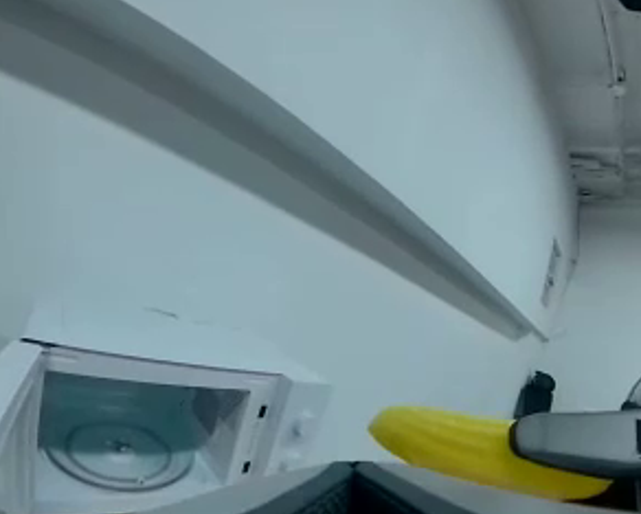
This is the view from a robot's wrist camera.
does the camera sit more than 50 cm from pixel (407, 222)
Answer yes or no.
yes
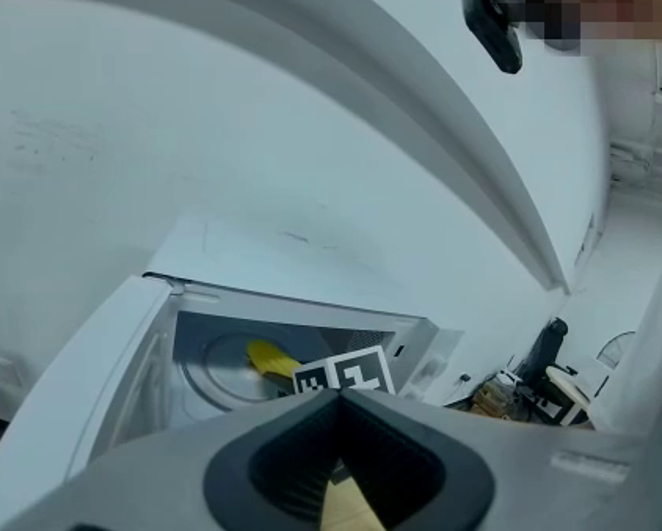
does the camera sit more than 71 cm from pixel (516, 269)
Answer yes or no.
yes
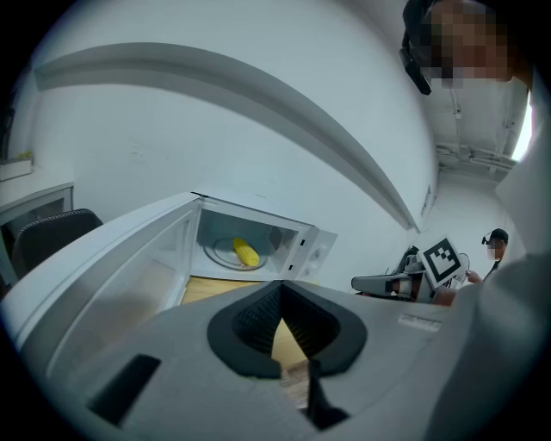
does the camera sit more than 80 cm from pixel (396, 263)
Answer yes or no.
yes
